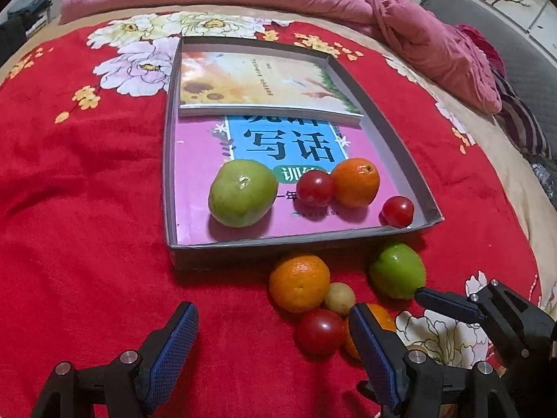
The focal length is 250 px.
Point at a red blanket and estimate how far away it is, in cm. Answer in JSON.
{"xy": [64, 270], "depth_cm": 12.2}
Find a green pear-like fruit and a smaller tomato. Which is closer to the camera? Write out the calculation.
Green pear-like fruit: pixel (243, 191), depth ≈ 14.3 cm
Smaller tomato: pixel (316, 187), depth ≈ 17.8 cm
Depths: 14.3 < 17.8
Closer to the camera: green pear-like fruit
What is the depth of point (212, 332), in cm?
14.0
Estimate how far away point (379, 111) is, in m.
0.253
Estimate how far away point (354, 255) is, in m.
0.193
